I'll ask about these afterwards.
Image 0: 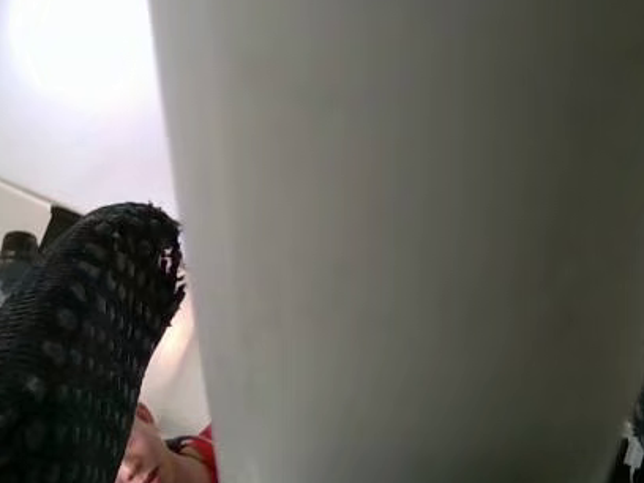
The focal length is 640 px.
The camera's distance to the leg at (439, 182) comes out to 6 cm.
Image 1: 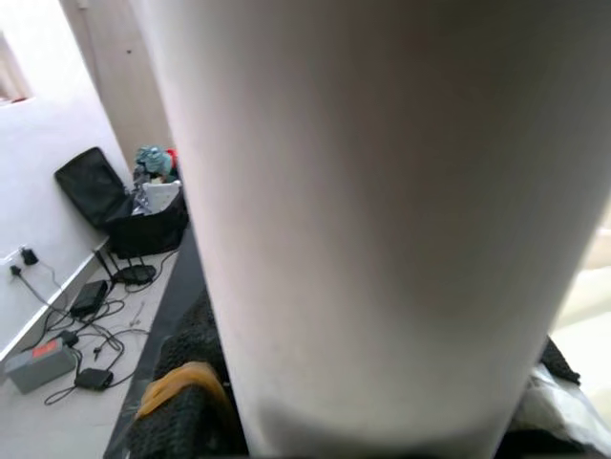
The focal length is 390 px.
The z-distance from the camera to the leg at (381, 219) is 4 cm.
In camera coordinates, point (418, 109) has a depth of 4 cm.
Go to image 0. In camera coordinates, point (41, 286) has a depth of 7 cm.
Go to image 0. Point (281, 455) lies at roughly 7 cm from the camera.
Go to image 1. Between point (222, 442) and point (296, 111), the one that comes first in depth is point (296, 111).
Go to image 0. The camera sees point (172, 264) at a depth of 9 cm.
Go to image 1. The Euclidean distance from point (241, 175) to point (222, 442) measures 5 cm.
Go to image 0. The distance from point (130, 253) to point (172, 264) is 1 cm.
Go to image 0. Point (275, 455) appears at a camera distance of 7 cm.
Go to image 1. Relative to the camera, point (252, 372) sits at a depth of 6 cm.
